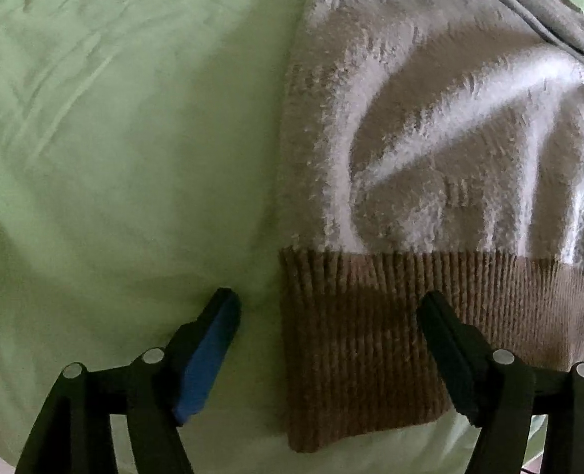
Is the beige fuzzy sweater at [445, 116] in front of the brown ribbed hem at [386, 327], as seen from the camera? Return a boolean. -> false
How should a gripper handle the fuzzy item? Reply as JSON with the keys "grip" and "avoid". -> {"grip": "pinch a fold of the fabric gently", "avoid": "snagging or stretching the knit"}
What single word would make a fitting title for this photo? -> Knitwear
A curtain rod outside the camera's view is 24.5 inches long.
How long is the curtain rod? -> 24.5 inches
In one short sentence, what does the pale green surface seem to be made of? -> It seems to be made of a soft woven fabric.
